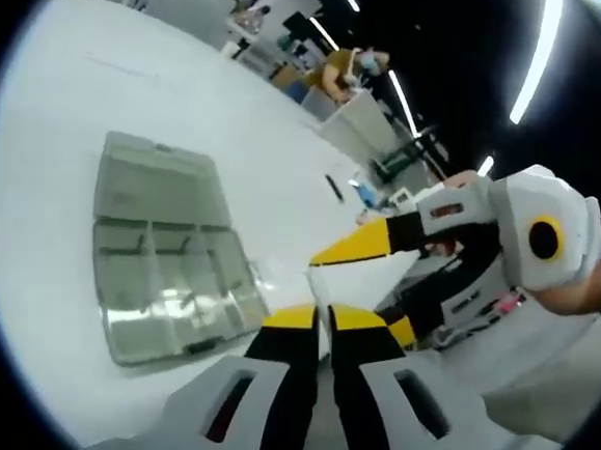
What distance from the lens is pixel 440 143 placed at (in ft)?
12.891

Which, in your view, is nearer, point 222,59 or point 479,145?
point 222,59

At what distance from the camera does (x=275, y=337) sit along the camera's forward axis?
3.13 inches

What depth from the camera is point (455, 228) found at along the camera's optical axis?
0.112 meters

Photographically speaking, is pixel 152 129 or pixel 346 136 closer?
pixel 152 129

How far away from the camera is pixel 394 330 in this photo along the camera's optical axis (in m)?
0.112

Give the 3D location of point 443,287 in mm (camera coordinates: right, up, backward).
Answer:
(92, -43, -117)

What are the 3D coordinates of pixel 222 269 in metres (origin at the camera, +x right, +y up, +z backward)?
(-0.093, -0.053, -0.248)

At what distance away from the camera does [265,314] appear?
21.0 cm

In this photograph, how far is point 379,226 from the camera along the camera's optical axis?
11.6cm

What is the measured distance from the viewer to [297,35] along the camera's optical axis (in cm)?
266.3

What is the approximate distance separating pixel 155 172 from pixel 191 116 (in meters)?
0.213

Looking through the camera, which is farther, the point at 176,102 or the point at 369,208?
the point at 369,208

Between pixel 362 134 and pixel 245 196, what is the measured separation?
1.187m

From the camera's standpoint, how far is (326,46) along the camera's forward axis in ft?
10.946

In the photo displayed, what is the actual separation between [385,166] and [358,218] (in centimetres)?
147.1

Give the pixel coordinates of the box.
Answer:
(165, 249)

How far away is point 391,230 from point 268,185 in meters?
0.366
